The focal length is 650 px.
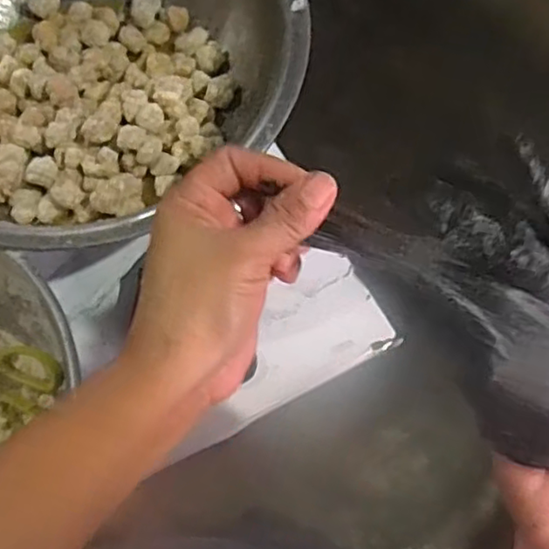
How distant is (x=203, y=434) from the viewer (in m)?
0.553

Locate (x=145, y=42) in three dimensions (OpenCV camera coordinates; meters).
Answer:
(-0.137, -0.242, 0.676)

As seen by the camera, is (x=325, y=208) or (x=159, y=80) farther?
(x=159, y=80)

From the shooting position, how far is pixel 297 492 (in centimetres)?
115.0

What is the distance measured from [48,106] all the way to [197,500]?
2.436 ft

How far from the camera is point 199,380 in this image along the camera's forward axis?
0.267m

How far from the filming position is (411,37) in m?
1.620

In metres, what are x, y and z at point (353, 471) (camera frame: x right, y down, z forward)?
(0.140, 0.358, 1.170)

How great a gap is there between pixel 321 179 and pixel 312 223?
1.9 cm

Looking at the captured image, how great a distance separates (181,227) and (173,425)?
8.5 cm

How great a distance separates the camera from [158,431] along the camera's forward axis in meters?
0.264

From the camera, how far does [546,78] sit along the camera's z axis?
4.922 ft

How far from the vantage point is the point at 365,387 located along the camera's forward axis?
1.196m

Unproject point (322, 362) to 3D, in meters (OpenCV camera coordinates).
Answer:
(0.042, 0.080, 0.585)

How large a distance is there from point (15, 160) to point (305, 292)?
0.987 ft

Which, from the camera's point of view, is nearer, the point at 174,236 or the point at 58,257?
the point at 174,236

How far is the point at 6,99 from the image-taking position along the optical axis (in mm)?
634

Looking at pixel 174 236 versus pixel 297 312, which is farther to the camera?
pixel 297 312

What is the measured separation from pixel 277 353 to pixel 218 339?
321mm

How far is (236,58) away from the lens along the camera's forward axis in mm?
670

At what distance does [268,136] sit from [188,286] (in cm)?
28.2
